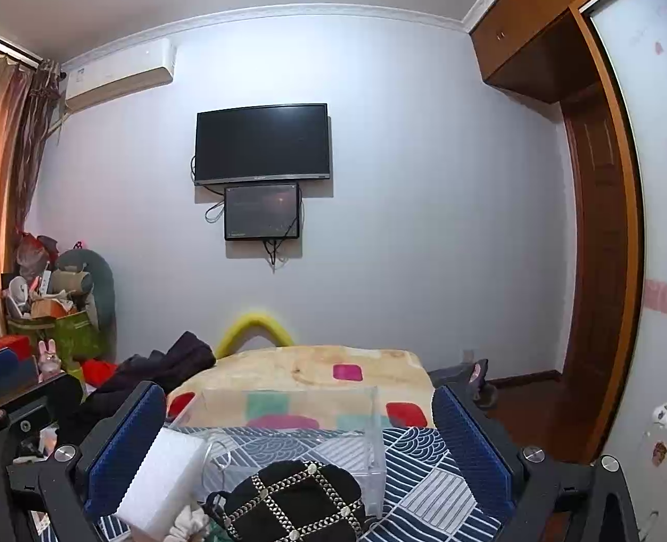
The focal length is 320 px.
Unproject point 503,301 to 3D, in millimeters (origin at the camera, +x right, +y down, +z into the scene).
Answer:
(1076, 169, 1803)

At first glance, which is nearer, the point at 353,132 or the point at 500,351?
the point at 353,132

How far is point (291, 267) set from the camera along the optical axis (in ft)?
5.545

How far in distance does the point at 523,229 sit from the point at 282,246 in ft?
4.952

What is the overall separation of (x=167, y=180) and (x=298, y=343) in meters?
1.203

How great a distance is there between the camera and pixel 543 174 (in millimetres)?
1764

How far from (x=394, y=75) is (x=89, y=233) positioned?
2.113 m

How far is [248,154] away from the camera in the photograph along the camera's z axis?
61.34 inches

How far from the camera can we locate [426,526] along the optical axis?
0.764ft

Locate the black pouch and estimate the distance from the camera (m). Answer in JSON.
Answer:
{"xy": [296, 513], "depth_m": 0.196}

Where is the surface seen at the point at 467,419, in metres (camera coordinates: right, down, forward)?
(0.046, 0.048, 0.091)

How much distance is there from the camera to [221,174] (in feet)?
5.101

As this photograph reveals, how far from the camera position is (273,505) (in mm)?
202

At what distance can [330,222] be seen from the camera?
5.536ft

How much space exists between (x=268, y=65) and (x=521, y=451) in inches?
80.08

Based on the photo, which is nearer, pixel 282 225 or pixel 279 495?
pixel 279 495

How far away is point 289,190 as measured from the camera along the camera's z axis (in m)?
1.585

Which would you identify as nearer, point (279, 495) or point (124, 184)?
point (279, 495)
